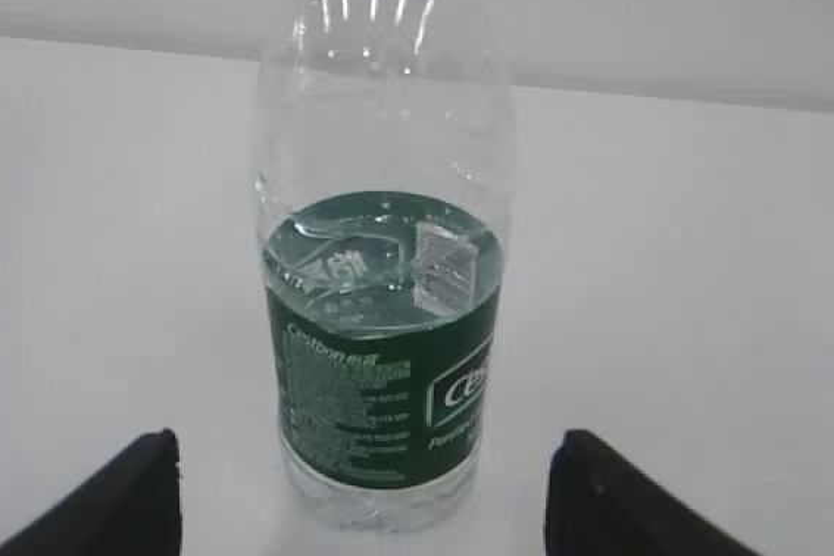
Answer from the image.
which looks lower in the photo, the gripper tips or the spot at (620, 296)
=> The gripper tips are lower in the photo.
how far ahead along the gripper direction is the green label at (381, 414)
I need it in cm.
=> To be level with the green label at (381, 414), the gripper must still advance 4 centimetres.
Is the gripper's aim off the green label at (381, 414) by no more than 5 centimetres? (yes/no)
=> Yes.
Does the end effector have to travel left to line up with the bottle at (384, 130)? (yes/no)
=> No.
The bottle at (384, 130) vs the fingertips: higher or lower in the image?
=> In the image, the bottle at (384, 130) appears higher than the fingertips.
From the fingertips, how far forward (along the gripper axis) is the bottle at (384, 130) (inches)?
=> The along-axis distance from the fingertips to the bottle at (384, 130) works out to 12 inches.
